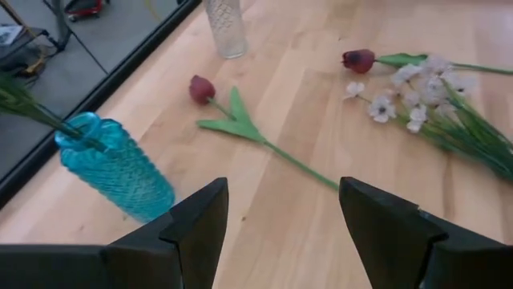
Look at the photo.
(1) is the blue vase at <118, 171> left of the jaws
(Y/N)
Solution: Y
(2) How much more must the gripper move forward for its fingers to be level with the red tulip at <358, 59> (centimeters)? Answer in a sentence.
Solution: The gripper's remaining advance to be level with the red tulip at <358, 59> is 29.3 centimeters.
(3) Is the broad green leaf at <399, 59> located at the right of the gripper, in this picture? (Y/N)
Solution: Y
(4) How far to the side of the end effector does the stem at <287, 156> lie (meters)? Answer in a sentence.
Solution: The lateral move that lines the hand up with the stem at <287, 156> is 0.024 meters to the right.
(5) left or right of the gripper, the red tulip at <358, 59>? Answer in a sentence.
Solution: To line up with the red tulip at <358, 59>, the gripper must shift right.
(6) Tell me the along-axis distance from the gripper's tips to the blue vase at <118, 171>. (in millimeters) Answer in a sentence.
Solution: The approach-axis offset between the TCP and the blue vase at <118, 171> is 103 millimeters.
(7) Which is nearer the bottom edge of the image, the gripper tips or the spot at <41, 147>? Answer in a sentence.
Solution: The gripper tips are nearer the bottom of the image than the spot at <41, 147>.
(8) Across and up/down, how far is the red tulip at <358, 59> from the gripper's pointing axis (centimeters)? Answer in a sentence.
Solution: The gripper should go 13.1 centimeters to the right and 4.6 centimeters up.
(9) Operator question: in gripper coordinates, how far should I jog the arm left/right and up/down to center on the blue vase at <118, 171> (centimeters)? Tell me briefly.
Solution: Go 13.0 centimeters to the left and 3.9 centimeters down.
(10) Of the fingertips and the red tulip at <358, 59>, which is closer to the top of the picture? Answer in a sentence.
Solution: The red tulip at <358, 59> is closer to the top edge than the fingertips.
